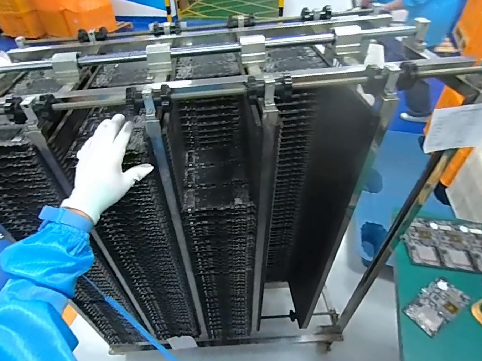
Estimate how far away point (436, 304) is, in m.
0.669
